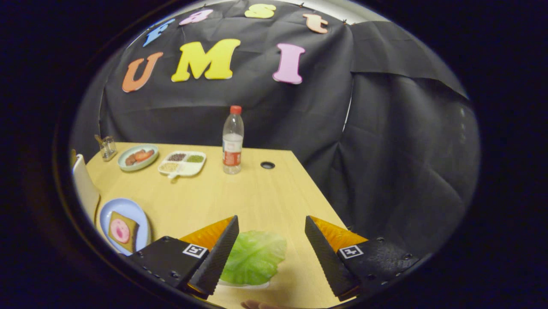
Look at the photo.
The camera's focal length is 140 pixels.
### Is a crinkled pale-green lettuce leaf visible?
yes

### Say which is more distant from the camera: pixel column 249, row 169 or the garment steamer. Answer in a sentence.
I don't see any garment steamer in this image.

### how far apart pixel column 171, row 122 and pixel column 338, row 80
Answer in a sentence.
I'd say 99.8 centimetres.

